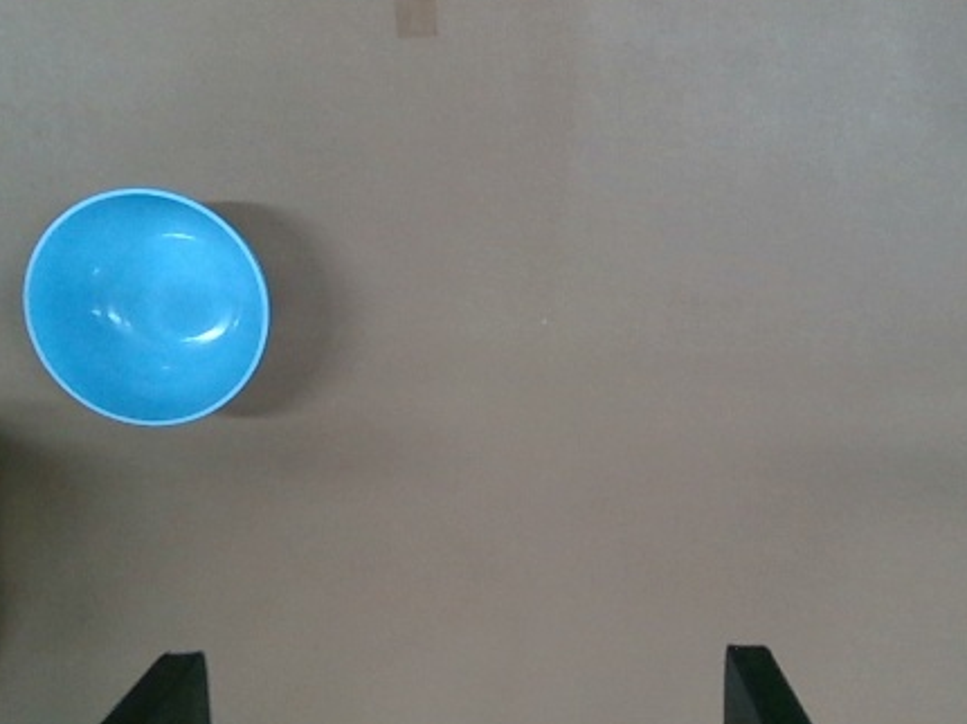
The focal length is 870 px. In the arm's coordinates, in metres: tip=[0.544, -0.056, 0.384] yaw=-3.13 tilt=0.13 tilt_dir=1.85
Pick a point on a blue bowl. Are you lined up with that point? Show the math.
Blue bowl: at (147, 302)
Going straight down, the gripper lands at: (488, 304)
Offset right in the image ≈ -0.207 m
Offset up in the image ≈ 0.008 m
Image right, in the arm's axes = (cos(yaw), sin(yaw)) = (cos(-3.13), sin(-3.13)) = (-1.000, -0.012)
Image up, in the arm's axes = (-sin(yaw), cos(yaw)) = (0.012, -1.000)
Move = offset right × image right + offset up × image up = -0.207 × (-1.000, -0.012) + 0.008 × (0.012, -1.000) = (0.207, -0.006) m
New position = tip + move = (0.544, -0.056) + (0.207, -0.006) = (0.751, -0.062) m
Distance to move = √(0.207² + (-0.006)²) = 0.207 m
Lined up (within 0.02 m)? 0.207 ≥ 0.02, so no
